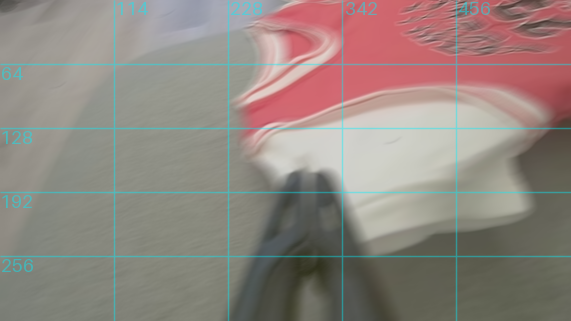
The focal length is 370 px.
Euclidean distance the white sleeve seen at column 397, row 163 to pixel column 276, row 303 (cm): 9.7
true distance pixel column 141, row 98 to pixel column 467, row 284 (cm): 29.6
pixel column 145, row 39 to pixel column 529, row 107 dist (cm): 126.0
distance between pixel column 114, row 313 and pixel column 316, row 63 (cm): 19.9
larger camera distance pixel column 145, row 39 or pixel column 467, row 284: pixel column 145, row 39
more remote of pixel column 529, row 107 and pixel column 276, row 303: pixel column 529, row 107
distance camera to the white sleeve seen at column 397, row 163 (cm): 14.9
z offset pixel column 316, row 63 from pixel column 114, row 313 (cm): 6.1
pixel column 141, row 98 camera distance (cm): 33.9
